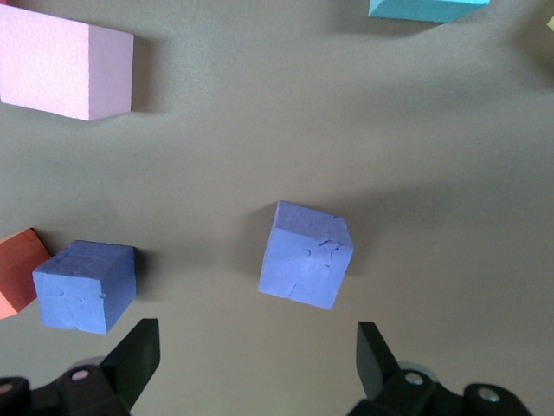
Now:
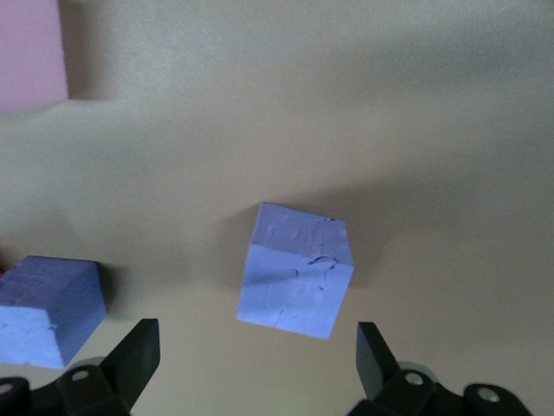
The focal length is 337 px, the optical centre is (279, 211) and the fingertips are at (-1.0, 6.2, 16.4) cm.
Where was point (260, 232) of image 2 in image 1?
[280, 221]
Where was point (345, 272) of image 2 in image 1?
[347, 253]
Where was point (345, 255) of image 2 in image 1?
[347, 240]
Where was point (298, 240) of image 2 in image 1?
[310, 228]
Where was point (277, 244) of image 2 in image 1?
[295, 229]
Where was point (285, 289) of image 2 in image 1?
[299, 266]
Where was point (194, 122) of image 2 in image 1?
[230, 134]
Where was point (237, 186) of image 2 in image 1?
[260, 187]
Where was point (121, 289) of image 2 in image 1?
[152, 272]
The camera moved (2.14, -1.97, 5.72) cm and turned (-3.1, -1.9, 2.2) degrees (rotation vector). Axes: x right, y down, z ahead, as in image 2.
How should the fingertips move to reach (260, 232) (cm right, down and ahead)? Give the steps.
Same point in image 1: (280, 221)
Lens distortion: small
Without the rotation = (280, 221) rotated by (3.1, 1.9, -2.2) degrees = (291, 203)
Shift in x = 291 - 260 = 31 px
Pixels from centre = 291 - 279 = 12 px
Depth = (focal length · move right - pixels from centre · move ahead) / shift = (337 · 2.14 - 12 · 5.72) / 31 = (721.18 - 68.64) / 31 = 652.54 / 31 = 21.0 cm
Right of the camera = (x - centre x) · depth / focal length = (260 - 279) · 21.0 / 337 = -1.2 cm
Down from the camera = (y - centre y) · depth / focal length = (232 - 211) · 21.0 / 337 = 1.3 cm
Offset = (right, down, depth) - fingertips = (-1.2, 1.3, 21.0) - (-1.0, 6.2, 16.4) = (-0.2, -4.9, 4.6) cm
Is that point where the fingertips would close? no
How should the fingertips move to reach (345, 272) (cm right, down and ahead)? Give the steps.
Same point in image 1: (347, 253)
Lens distortion: small
Without the rotation = (347, 253) rotated by (3.1, 1.9, -2.2) degrees = (360, 232)
Shift in y = 232 - 272 = -40 px
Pixels from centre = 232 - 211 = 21 px
Depth = (focal length · move down - pixels from centre · move ahead) / shift = (337 · (-1.97) - 21 · 5.72) / (-40) = (-663.89 - 120.12) / (-40) = -784.01 / (-40) = 19.6 cm
Right of the camera = (x - centre x) · depth / focal length = (345 - 279) · 19.6 / 337 = 3.8 cm
Down from the camera = (y - centre y) · depth / focal length = (272 - 211) · 19.6 / 337 = 3.5 cm
Offset = (right, down, depth) - fingertips = (3.8, 3.5, 19.6) - (-1.0, 6.2, 16.4) = (4.8, -2.7, 3.2) cm
Is that point where the fingertips would close? no
